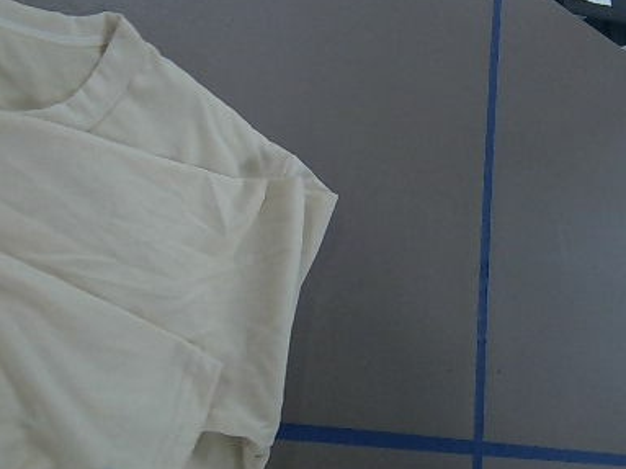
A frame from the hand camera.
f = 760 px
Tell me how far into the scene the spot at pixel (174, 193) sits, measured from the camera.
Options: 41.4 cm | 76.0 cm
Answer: 41.4 cm
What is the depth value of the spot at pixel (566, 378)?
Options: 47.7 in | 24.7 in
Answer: 24.7 in
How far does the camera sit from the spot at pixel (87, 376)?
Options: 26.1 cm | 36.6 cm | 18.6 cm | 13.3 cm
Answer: 36.6 cm
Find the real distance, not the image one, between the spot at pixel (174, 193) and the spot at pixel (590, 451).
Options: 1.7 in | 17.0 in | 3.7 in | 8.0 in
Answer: 17.0 in
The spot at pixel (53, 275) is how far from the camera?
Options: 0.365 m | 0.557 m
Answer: 0.365 m
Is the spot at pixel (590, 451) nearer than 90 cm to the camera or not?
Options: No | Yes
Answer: Yes
